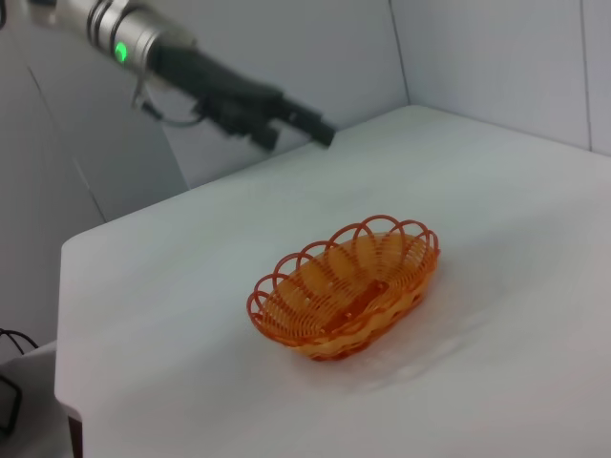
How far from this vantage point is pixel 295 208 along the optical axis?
71.8 centimetres

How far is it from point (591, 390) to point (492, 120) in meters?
0.498

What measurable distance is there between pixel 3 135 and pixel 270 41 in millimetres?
582

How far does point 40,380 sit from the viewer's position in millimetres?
920

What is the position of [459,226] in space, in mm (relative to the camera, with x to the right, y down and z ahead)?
(145, -4, 569)

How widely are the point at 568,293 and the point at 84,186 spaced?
3.297 ft

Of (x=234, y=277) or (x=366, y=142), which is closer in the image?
(x=234, y=277)

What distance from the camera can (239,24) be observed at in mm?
846

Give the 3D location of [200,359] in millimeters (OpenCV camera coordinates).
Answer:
(-95, 110, 494)

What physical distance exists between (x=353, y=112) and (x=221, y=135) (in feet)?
0.727

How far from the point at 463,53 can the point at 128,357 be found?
0.573 metres

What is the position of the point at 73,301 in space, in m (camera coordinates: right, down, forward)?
(-0.269, 0.080, 0.660)

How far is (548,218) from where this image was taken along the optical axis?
1.761 feet

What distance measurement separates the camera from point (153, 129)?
1182 millimetres

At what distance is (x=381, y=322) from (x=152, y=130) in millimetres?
877

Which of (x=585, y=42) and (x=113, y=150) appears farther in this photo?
(x=113, y=150)

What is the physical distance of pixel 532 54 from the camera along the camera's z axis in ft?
2.172

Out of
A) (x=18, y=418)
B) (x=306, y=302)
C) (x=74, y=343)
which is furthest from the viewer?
(x=18, y=418)

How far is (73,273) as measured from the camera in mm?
729

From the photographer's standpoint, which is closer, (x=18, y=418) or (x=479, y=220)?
(x=479, y=220)

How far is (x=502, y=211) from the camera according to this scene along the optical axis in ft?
1.878

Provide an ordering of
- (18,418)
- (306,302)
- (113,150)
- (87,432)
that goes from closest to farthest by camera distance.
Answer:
(87,432)
(306,302)
(18,418)
(113,150)

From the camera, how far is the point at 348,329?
16.62 inches
